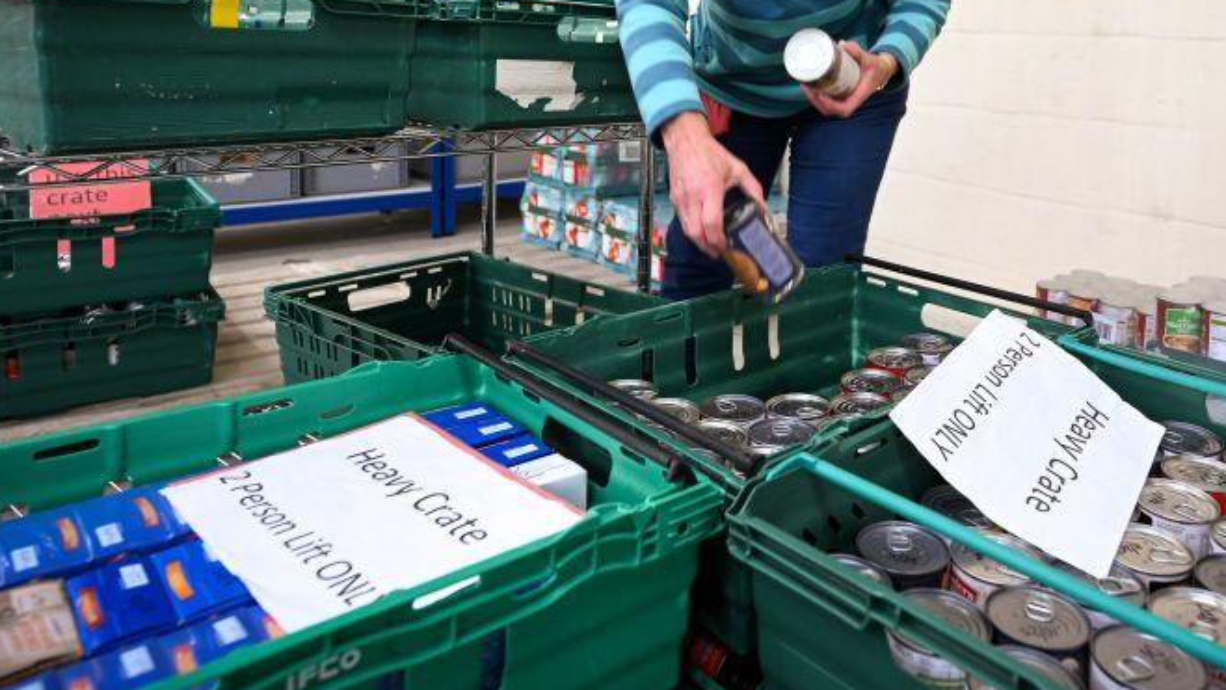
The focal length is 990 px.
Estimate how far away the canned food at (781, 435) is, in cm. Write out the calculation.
Endpoints: (750, 448), (814, 426)
Actual size ≈ 7.6 cm
Apparent size = √((814 - 750)² + (448 - 426)²) = 68 px
Depth = focal length · actual size / apparent size = 990 · 7.6 / 68 = 110.6 cm
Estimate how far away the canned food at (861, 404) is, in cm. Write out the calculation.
Endpoints: (829, 402), (893, 402)
Actual size ≈ 7.7 cm
Apparent size = 893 - 829 = 64 px
Depth = focal length · actual size / apparent size = 990 · 7.7 / 64 = 119.1 cm
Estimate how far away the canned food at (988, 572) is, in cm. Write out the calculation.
Endpoints: (951, 562), (1044, 562)
Actual size ≈ 7.6 cm
Apparent size = 1044 - 951 = 93 px
Depth = focal length · actual size / apparent size = 990 · 7.6 / 93 = 80.9 cm
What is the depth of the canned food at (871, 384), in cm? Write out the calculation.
Endpoints: (842, 377), (902, 385)
Actual size ≈ 7.7 cm
Apparent size = √((902 - 842)² + (385 - 377)²) = 61 px
Depth = focal length · actual size / apparent size = 990 · 7.7 / 61 = 125.0 cm
